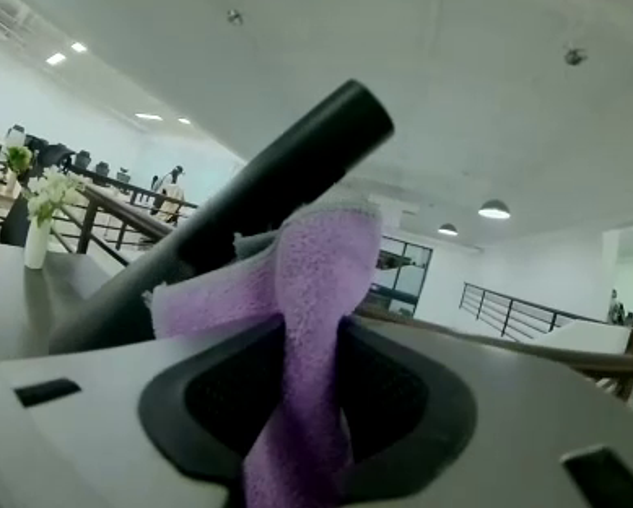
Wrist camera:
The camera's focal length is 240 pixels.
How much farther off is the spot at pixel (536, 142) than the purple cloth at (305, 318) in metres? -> It's 2.40m deeper.
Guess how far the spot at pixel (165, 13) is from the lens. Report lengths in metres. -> I'd say 1.48m.
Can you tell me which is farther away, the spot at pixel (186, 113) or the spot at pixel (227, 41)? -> The spot at pixel (186, 113) is further away.
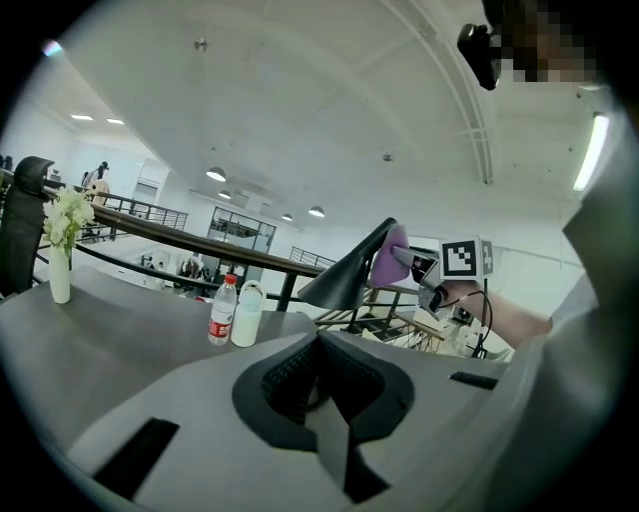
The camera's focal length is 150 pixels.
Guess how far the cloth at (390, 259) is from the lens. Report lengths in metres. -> I'd say 0.33m.
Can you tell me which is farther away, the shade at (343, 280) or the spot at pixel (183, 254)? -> The spot at pixel (183, 254) is further away.
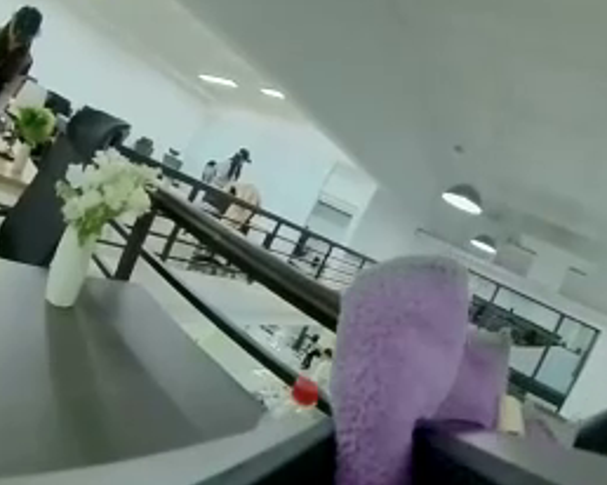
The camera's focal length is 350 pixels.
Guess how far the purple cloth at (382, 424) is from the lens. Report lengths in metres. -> I'd say 0.09m.
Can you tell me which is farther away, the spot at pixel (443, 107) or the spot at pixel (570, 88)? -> The spot at pixel (443, 107) is further away.
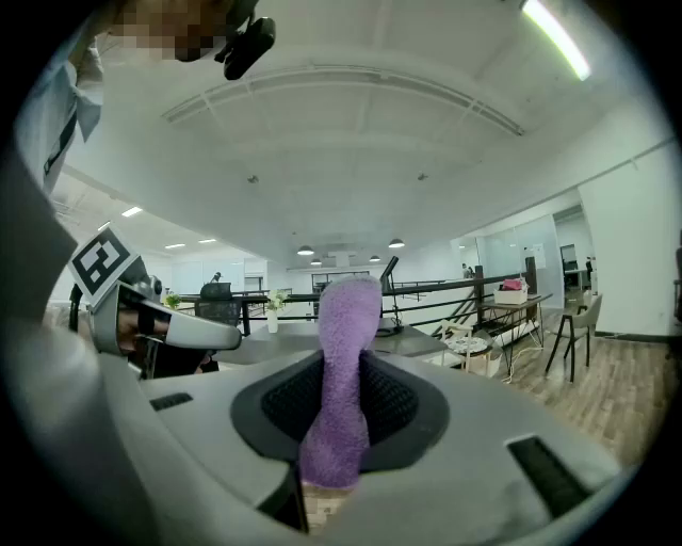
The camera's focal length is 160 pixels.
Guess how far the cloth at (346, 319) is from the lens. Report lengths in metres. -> I'd say 0.10m.
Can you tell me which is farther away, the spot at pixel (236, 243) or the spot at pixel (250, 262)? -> The spot at pixel (250, 262) is further away.
